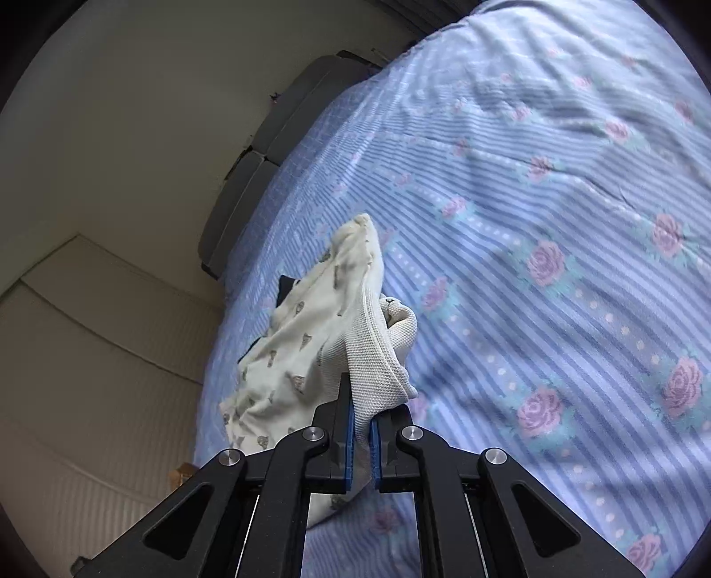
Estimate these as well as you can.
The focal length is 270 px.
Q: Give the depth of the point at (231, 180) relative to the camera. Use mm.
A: Approximately 1615 millimeters
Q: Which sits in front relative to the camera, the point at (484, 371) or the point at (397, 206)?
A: The point at (484, 371)
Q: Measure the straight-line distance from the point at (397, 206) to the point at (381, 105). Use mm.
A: Approximately 421 millimeters
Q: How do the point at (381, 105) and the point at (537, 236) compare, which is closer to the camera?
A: The point at (537, 236)
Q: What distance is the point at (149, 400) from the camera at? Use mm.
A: Approximately 1210 millimeters
